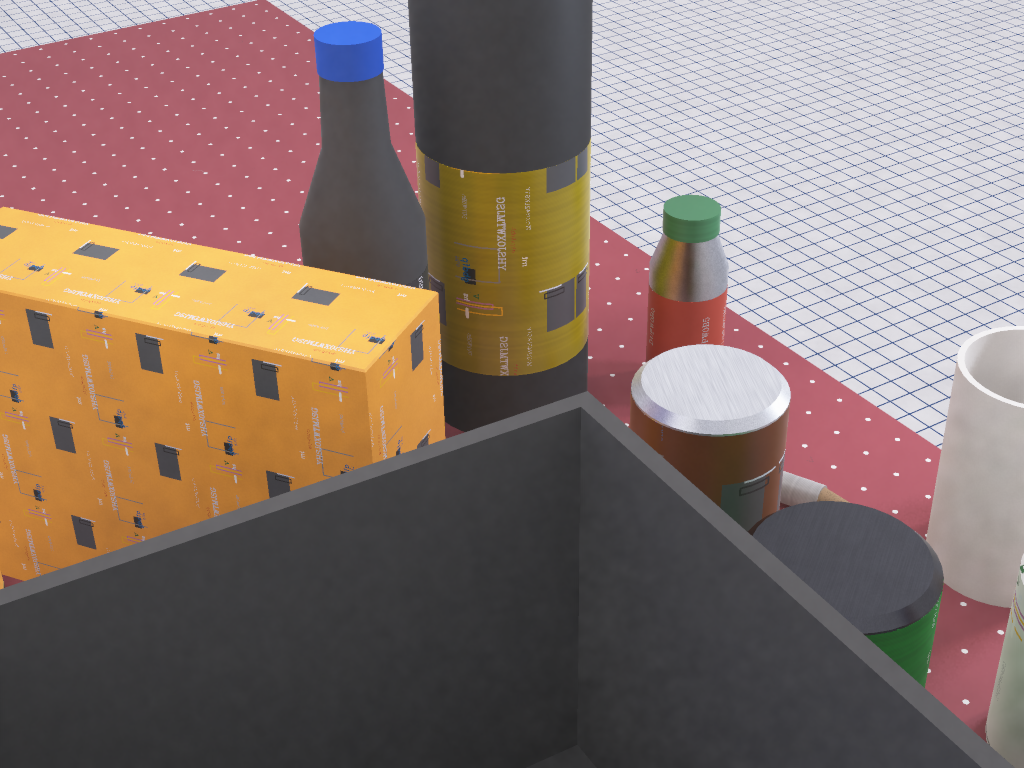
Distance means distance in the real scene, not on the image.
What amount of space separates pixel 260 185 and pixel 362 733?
1.965 feet

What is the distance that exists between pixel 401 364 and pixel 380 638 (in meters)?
0.114

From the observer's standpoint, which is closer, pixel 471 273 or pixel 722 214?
pixel 471 273

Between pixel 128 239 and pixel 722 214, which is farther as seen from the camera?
pixel 722 214

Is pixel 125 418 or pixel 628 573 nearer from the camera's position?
pixel 628 573

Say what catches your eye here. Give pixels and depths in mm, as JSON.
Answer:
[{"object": "bottle", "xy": [687, 278], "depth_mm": 791}]

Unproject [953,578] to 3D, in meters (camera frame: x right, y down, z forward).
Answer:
(0.204, 0.090, 0.701)

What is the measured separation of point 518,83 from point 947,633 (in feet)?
1.036

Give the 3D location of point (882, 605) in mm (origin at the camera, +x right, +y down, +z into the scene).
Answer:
(130, 77, 531)

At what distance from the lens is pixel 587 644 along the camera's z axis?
0.584 m

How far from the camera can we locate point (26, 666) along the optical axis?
46.4 cm

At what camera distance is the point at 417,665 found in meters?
0.551

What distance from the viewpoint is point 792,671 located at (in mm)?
458

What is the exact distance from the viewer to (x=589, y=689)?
1.953 ft

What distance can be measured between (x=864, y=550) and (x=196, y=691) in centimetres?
24.3

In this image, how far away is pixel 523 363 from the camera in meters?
0.785

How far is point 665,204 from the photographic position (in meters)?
0.794

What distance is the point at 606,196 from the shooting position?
3.071 metres
